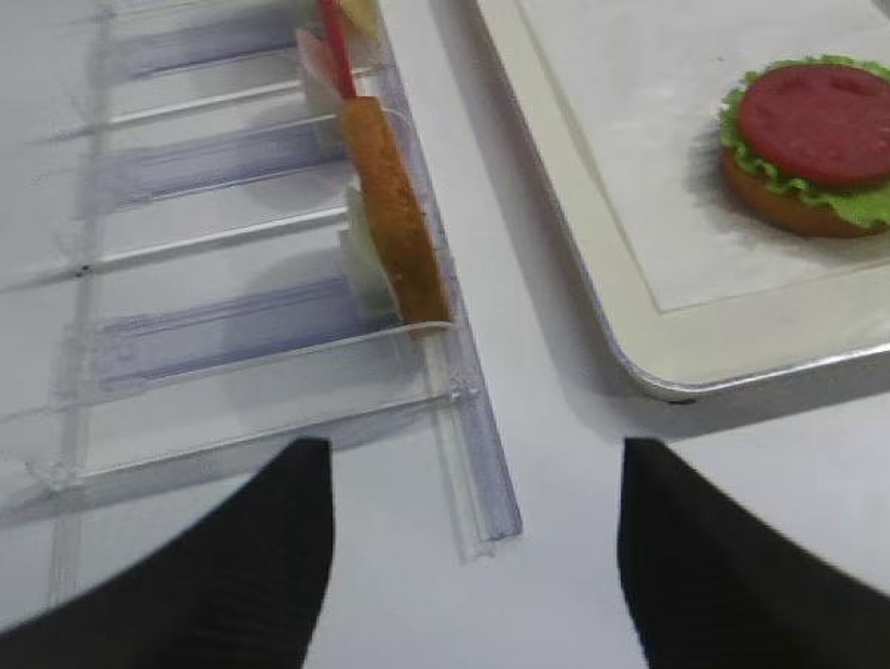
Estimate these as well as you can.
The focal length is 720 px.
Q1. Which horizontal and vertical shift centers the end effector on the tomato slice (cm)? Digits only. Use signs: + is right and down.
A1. 17.1, -3.1

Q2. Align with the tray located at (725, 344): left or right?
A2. right

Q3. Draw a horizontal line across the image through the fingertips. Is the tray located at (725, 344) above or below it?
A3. above

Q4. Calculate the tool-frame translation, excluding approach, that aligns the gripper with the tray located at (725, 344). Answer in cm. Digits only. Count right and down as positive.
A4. 11.0, 5.4

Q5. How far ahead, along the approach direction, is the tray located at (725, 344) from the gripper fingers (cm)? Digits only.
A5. 18.7

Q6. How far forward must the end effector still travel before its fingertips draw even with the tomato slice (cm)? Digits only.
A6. 25.1

